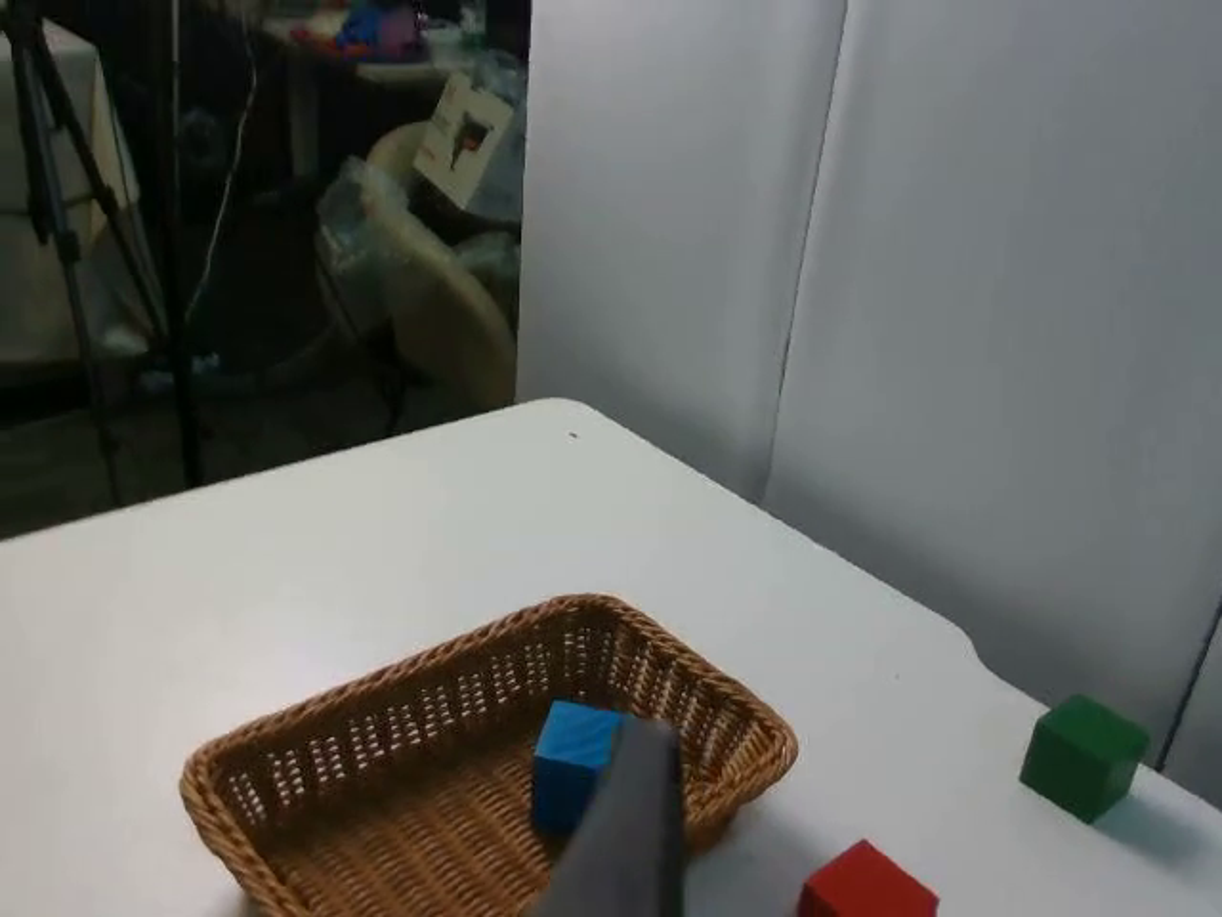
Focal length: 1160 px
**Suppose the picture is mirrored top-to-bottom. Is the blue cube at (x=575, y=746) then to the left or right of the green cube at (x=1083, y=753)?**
Left

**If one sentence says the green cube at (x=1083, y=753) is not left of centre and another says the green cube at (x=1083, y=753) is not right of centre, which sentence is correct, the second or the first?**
The first

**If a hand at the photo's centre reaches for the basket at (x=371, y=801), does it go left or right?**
Left

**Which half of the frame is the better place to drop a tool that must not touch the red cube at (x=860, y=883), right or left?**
Left

